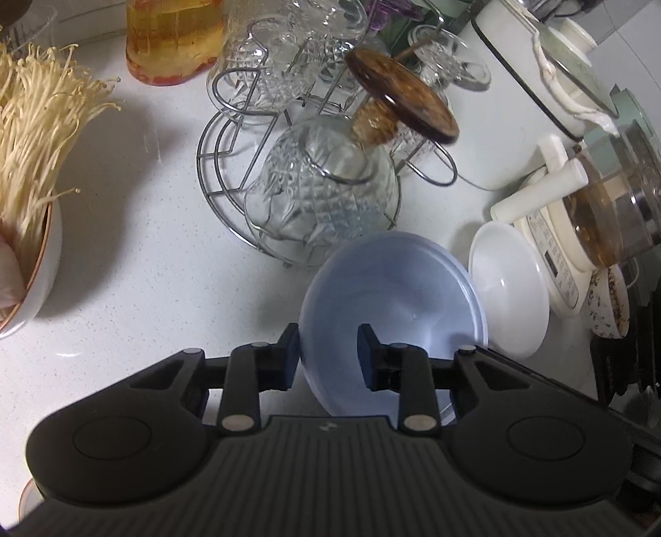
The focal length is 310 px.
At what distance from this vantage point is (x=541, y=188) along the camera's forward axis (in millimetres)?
221

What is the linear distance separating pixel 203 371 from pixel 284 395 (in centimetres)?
10.4

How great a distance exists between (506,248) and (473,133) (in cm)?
11.3

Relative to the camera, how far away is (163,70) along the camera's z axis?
201mm

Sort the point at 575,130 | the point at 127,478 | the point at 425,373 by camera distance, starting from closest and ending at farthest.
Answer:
1. the point at 127,478
2. the point at 425,373
3. the point at 575,130

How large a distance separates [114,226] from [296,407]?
0.17 m

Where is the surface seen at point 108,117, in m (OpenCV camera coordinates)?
(-0.182, -0.117, 0.187)

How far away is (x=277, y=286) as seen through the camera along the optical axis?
0.661 feet

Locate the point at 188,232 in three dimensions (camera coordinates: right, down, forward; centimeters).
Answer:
(-9.3, -1.8, 18.9)

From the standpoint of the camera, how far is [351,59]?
0.10 metres

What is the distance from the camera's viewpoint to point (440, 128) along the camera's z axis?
0.10 m

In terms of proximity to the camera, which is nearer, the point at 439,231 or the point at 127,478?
the point at 127,478

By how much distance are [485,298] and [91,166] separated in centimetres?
35.8

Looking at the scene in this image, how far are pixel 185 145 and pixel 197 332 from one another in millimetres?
139

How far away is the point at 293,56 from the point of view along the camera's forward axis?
0.475ft

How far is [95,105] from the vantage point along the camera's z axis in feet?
0.35

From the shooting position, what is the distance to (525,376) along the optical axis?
74mm

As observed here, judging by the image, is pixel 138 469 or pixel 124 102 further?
pixel 124 102

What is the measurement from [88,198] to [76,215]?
0.050ft

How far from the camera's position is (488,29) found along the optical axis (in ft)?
0.62

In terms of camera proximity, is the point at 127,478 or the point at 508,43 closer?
the point at 127,478

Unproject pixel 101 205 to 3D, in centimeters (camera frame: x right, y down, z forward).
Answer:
(-15.8, -3.7, 16.9)

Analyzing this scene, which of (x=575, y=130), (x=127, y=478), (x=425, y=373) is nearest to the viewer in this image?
(x=127, y=478)
